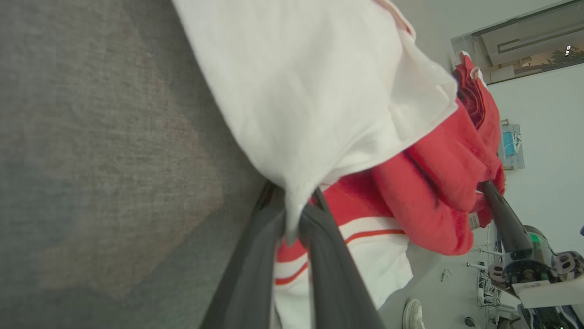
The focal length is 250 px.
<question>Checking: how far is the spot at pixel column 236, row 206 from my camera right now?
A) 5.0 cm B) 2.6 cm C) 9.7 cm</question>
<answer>C)</answer>
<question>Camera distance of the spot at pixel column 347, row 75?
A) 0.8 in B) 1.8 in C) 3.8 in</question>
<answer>C)</answer>
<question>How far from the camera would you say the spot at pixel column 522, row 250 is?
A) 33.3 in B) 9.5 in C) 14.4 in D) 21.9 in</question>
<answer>B)</answer>
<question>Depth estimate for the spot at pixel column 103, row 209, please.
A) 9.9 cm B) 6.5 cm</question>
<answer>B)</answer>
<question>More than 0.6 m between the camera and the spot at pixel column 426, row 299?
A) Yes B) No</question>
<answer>A)</answer>
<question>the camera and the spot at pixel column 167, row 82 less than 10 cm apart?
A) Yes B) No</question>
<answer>A)</answer>
